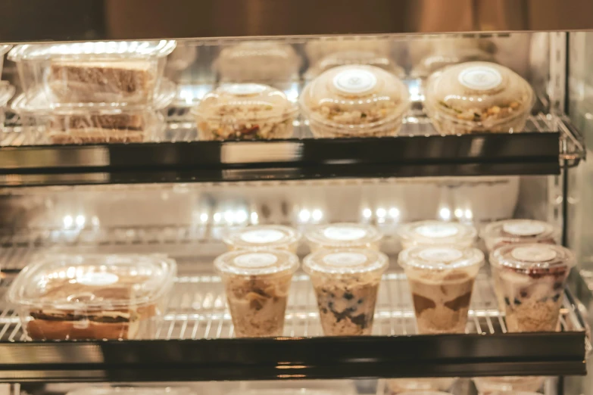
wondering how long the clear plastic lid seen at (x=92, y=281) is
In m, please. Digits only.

0.19

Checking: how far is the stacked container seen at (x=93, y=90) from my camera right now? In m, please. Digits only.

1.30

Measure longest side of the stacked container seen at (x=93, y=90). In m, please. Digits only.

0.17

